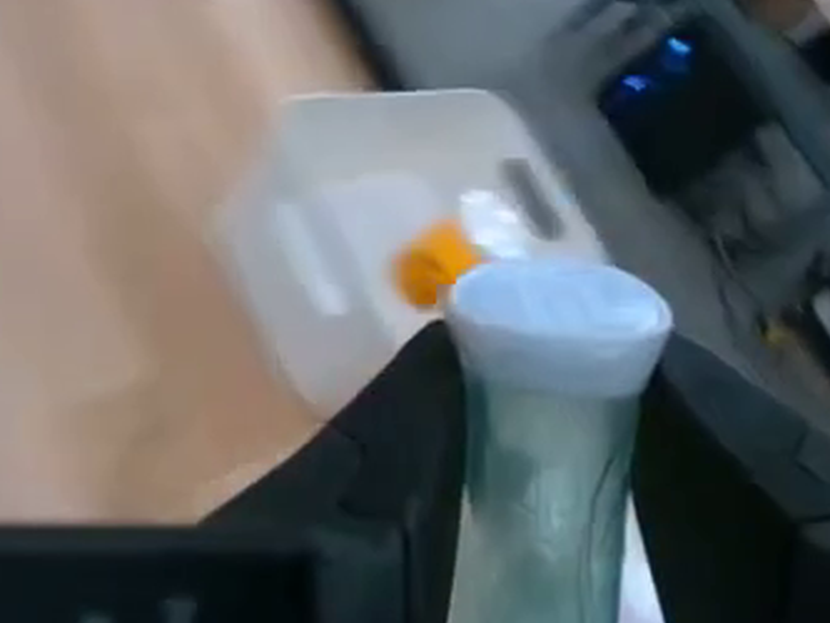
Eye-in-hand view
Prompt: Could you tell me whether the white cap located at (557, 320) would fit into a gap 0.01 meters wide?
Response: no

Prompt: How far off is the small translucent green medicine bottle located at (542, 489) from whoever took this picture in m? No need to be exact. Just the number.
Response: 0.09

